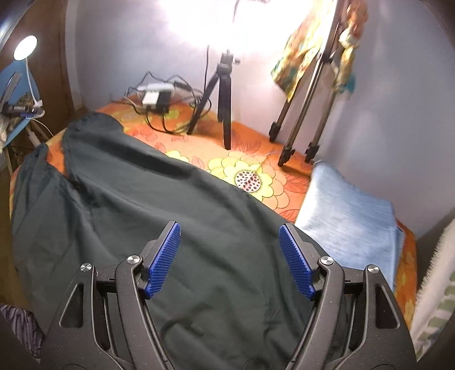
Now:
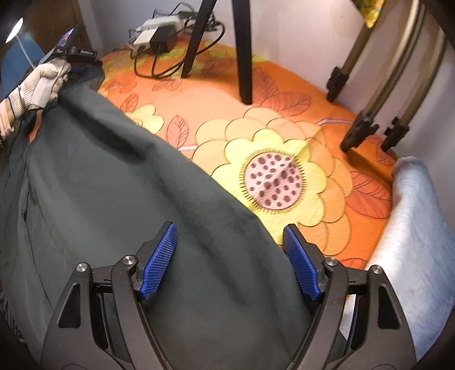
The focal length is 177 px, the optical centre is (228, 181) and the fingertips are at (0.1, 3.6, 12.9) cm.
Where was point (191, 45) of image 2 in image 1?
[197, 111]
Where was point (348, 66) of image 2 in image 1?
[280, 121]
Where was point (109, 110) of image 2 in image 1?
[152, 150]
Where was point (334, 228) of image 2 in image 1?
[279, 197]
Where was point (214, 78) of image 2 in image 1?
[207, 134]
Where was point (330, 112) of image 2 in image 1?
[272, 148]
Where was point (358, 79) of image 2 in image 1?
[285, 127]
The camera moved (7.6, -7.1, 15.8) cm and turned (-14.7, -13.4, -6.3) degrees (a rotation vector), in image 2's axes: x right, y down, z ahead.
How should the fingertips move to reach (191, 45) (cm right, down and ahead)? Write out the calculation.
Match in image 1: (197, 111)
Lens distortion: too large to triangulate
Estimated depth ≈ 16.8 cm
Right of the camera ≈ -4.6 cm
Down from the camera ≈ -16.8 cm
Offset = (right, down, depth) - fingertips = (-4.6, -16.8, 16.8) - (0.1, 3.6, 12.9) = (-4.7, -20.4, 3.9) cm
Between the fingers? no
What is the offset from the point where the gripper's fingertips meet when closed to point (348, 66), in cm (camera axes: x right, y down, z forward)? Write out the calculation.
Match in image 1: (280, 121)
Lens distortion: too large to triangulate
Estimated depth ≈ 14.3 cm
Right of the camera ≈ 14.7 cm
Down from the camera ≈ -14.1 cm
Offset = (right, down, depth) - fingertips = (14.7, -14.1, 14.3) - (0.1, 3.6, 12.9) = (14.6, -17.7, 1.4) cm
Between the fingers? no
